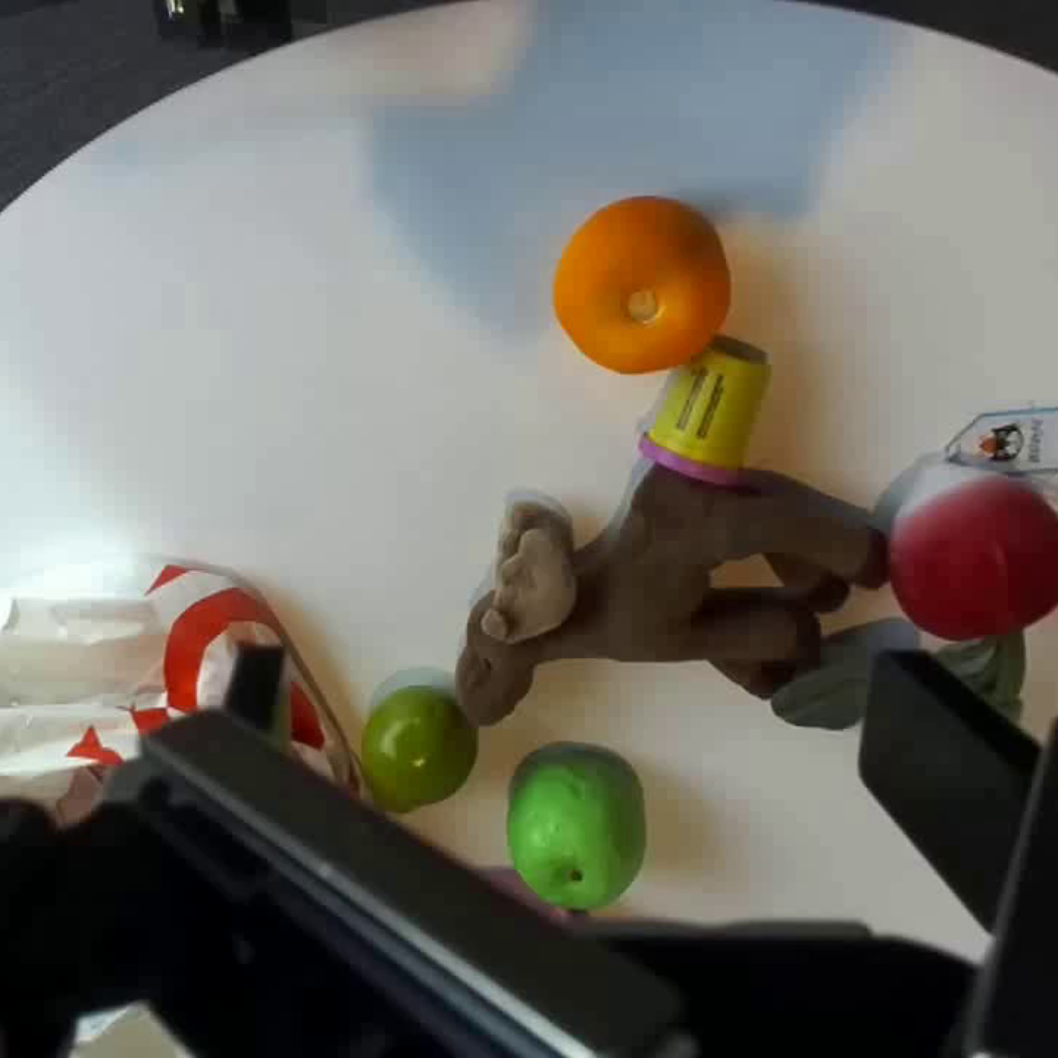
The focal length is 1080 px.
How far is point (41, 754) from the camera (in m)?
0.590
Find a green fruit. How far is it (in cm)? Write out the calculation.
Location: (579, 813)
Edges: (507, 825), (644, 825)
Apparent size = 644 - 507 = 137 px
Actual size ≈ 7.4 cm
Distance from the camera = focal length · actual size / apparent size = 1080 · 7.4 / 137 = 58.3 cm
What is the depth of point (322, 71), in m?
0.501
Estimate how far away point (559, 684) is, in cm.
61.0
